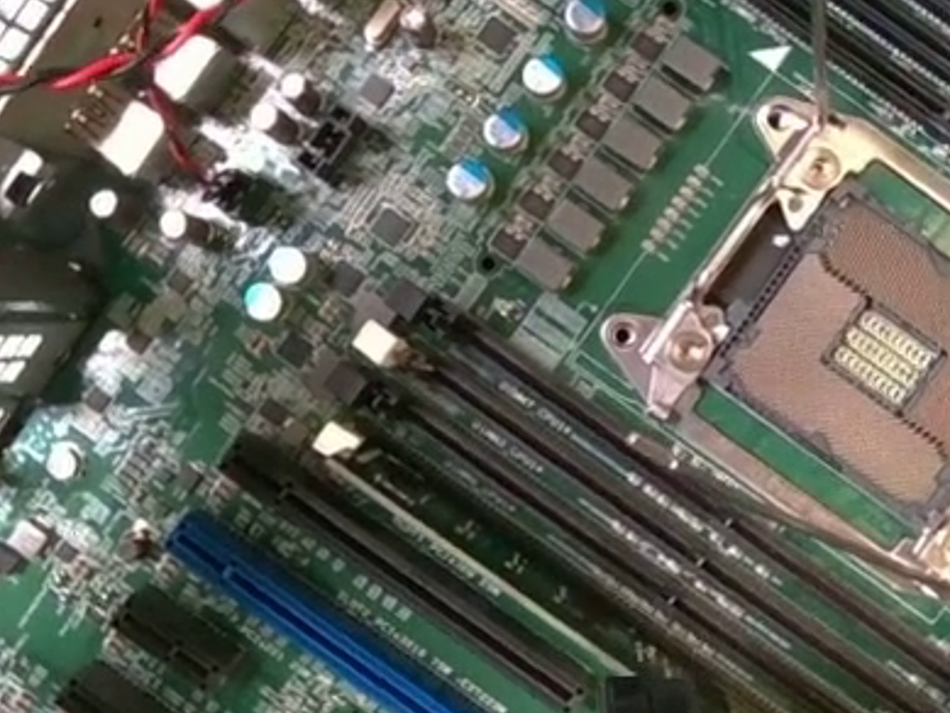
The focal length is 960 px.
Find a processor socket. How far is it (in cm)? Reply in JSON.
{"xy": [873, 350], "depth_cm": 20.3}
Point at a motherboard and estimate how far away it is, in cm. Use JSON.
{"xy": [540, 365], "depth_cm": 20.5}
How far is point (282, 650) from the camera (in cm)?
20.9
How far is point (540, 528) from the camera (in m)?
0.206
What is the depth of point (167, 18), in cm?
18.9
